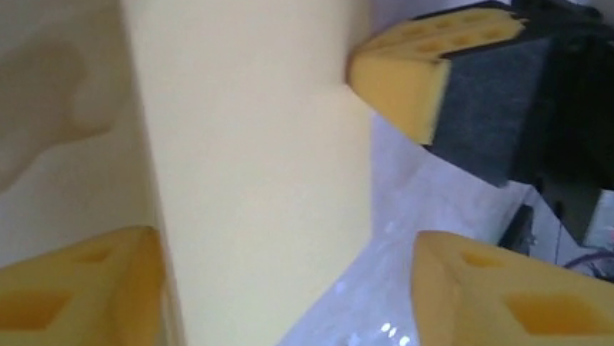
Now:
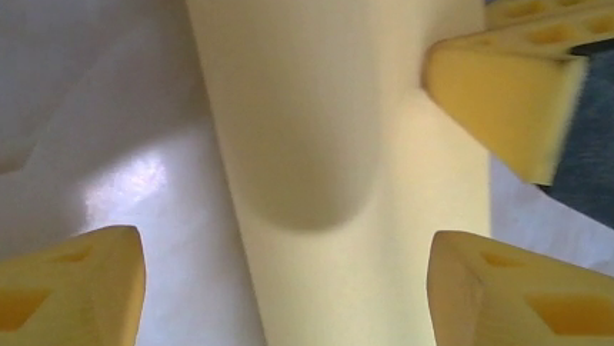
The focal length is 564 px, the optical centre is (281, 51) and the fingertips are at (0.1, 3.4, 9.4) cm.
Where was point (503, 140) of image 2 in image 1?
[401, 115]
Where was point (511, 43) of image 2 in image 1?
[406, 52]
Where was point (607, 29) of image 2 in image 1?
[463, 43]
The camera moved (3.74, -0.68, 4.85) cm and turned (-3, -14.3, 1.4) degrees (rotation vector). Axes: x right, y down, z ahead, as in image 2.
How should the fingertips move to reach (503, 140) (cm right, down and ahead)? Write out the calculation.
In image 1: (401, 115)
Lens distortion: small
Corrected for the turn = (401, 115) rotated by (3, 14.3, -1.4) degrees = (560, 85)
Disparity in x = 560 − 503 = 57 px
Pixels from centre = 560 − 281 = 279 px
Depth = (focal length × move right − pixels from centre × move ahead) / disparity = (564 × 3.74 − 279 × 4.85) / 57 = (2109.36 − 1353.15) / 57 = 756.21 / 57 = 13.3 cm
Right of the camera = (x − centre x) × depth / focal length = (503 − 281) × 13.3 / 564 = 5.2 cm
Down from the camera = (y − centre y) × depth / focal length = (140 − 51) × 13.3 / 564 = 2.1 cm
Offset = (right, down, depth) − fingertips = (5.2, 2.1, 13.3) − (0.1, 3.4, 9.4) = (5.1, -1.3, 3.9) cm
Is that point where the fingertips would close? no
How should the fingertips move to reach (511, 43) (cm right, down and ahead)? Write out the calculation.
In image 1: (406, 52)
Lens distortion: small
Corrected for the turn = (406, 52) rotated by (3, 14.3, -1.4) degrees = (566, 16)
Disparity in x = 566 − 511 = 55 px
Pixels from centre = 566 − 281 = 285 px
Depth = (focal length × move right − pixels from centre × move ahead) / disparity = (564 × 3.74 − 285 × 4.85) / 55 = (2109.36 − 1382.25) / 55 = 727.11 / 55 = 13.2 cm
Right of the camera = (x − centre x) × depth / focal length = (511 − 281) × 13.2 / 564 = 5.4 cm
Down from the camera = (y − centre y) × depth / focal length = (43 − 51) × 13.2 / 564 = -0.2 cm
Offset = (right, down, depth) − fingertips = (5.4, -0.2, 13.2) − (0.1, 3.4, 9.4) = (5.3, -3.6, 3.8) cm
Is that point where the fingertips would close? no
